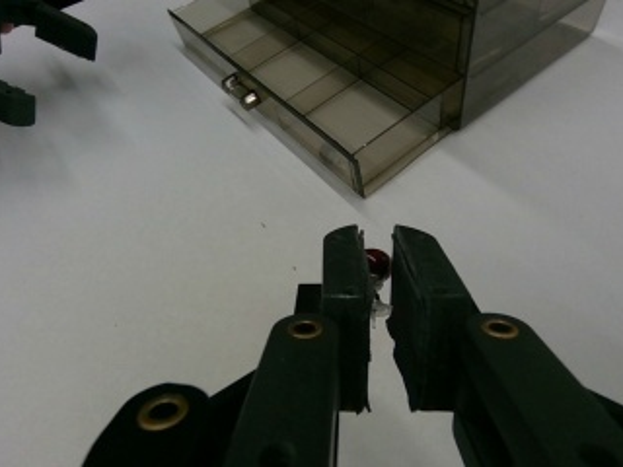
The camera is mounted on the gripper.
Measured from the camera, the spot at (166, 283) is 22.0 cm away.
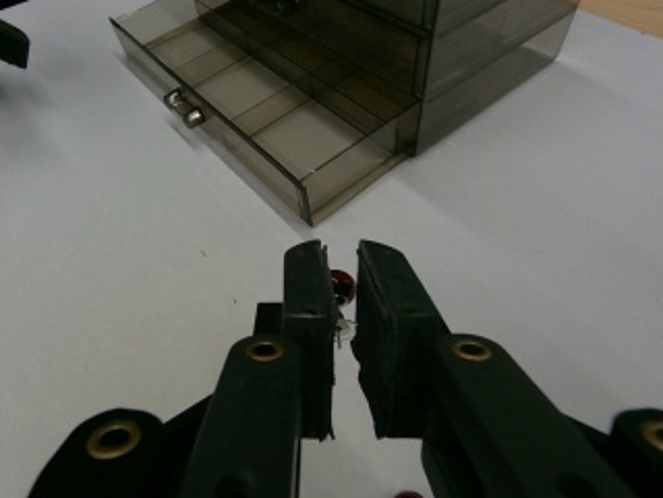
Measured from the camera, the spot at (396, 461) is 16.3 cm away.
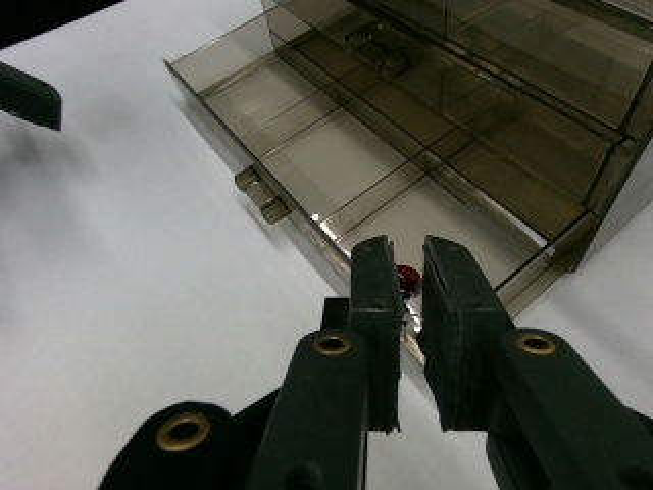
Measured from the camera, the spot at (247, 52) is 28.3 cm away.
